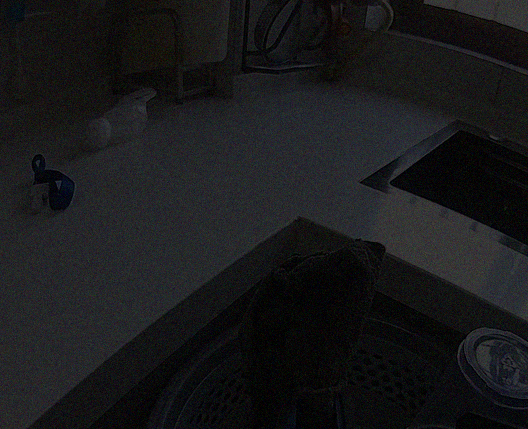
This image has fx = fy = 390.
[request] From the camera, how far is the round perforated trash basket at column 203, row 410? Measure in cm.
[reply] 27.5 centimetres.
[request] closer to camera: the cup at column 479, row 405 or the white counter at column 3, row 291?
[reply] The cup.
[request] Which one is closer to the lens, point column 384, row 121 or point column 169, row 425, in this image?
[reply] Point column 169, row 425.
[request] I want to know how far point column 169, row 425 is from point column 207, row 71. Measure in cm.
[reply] 58.2 centimetres.
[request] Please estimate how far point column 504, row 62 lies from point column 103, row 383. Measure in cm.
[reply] 89.8 centimetres.
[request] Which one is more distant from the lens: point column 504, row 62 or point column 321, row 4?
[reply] Point column 504, row 62.
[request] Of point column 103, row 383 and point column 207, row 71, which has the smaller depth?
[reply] Point column 103, row 383.
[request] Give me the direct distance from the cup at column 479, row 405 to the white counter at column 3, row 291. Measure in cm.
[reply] 30.3 centimetres.
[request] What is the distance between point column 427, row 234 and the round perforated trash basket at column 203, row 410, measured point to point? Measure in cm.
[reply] 23.4 centimetres.
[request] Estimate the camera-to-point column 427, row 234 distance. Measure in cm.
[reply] 30.0 centimetres.
